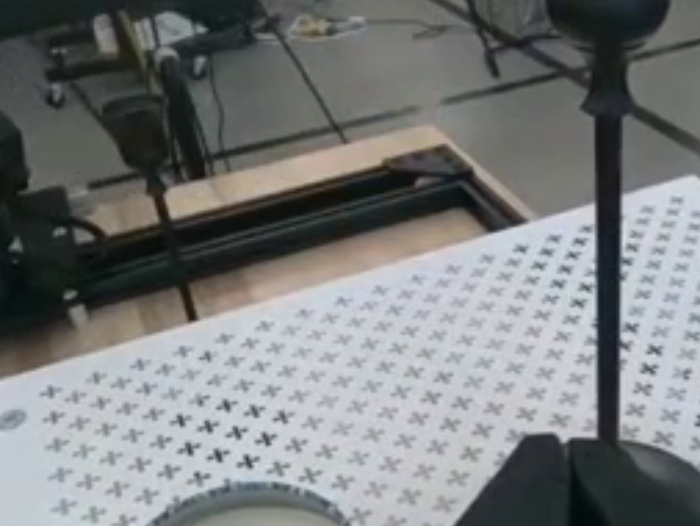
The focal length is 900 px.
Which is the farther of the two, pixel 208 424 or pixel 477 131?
pixel 477 131

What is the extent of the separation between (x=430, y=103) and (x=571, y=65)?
58.0 centimetres

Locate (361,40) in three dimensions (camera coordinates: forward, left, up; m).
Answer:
(3.762, -0.059, 0.900)

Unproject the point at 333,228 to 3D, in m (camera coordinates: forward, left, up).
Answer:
(0.726, 0.011, 0.027)

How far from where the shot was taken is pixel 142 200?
2.680ft

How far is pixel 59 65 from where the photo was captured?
3.743m

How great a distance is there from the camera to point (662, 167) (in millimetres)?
2490

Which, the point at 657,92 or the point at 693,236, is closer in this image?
the point at 693,236

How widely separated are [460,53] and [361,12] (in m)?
0.635

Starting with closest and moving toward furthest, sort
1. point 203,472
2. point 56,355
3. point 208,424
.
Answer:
point 203,472 → point 208,424 → point 56,355

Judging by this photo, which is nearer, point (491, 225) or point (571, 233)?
point (571, 233)

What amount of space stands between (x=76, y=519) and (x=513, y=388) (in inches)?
5.62

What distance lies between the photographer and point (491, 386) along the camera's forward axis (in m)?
0.304

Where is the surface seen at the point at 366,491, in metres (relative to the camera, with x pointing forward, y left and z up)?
(0.271, -0.006, -0.069)

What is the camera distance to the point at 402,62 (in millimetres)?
3481

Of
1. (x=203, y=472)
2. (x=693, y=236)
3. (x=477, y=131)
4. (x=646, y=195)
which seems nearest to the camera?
(x=203, y=472)

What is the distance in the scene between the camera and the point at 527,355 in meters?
0.315

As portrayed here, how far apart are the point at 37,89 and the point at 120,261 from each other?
10.488 feet

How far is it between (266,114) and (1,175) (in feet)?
8.439

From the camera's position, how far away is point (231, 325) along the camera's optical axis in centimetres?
36.0

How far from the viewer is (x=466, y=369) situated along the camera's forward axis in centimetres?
31.4

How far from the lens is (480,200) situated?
729 mm

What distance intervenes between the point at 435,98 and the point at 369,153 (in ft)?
7.718
